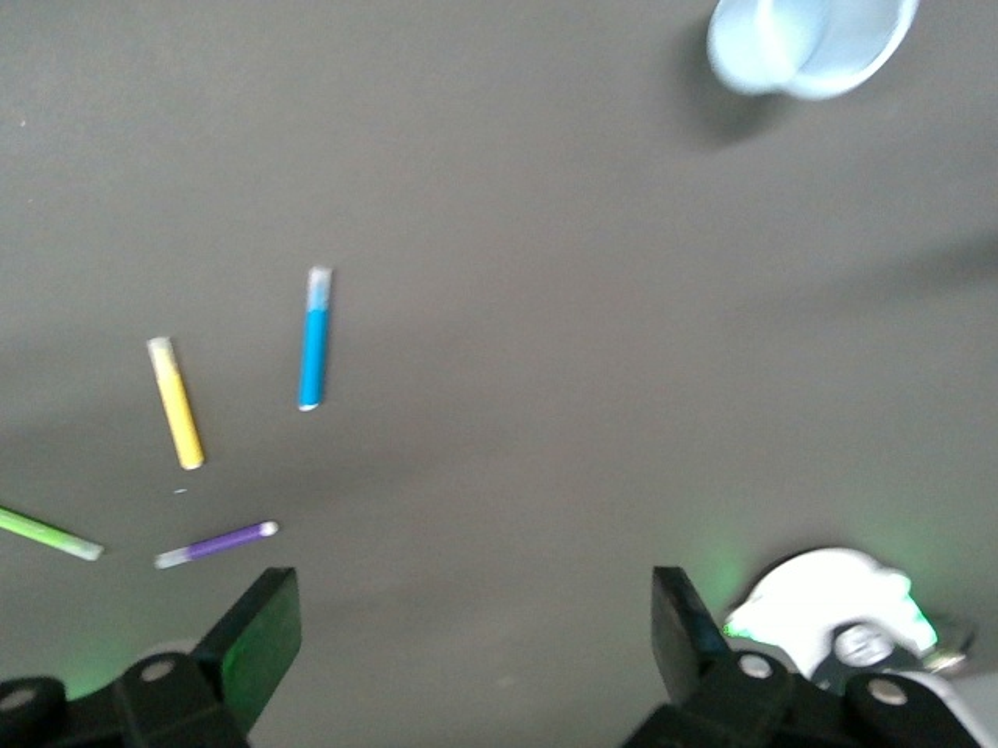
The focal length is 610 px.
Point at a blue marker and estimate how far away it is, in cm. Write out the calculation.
Pixel: (314, 340)
Opposite edges: (309, 411), (321, 266)
Size in the image = √((321 − 309)² + (411 − 266)²) = 145 px
Physical size ≈ 13.6 cm
Distance = focal length × physical size / size in the image = 610 × 13.6 / 145 = 57.2 cm
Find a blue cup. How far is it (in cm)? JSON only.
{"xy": [811, 41], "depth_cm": 42.1}
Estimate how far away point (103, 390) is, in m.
0.555
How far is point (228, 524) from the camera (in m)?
0.622
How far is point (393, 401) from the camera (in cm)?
56.4
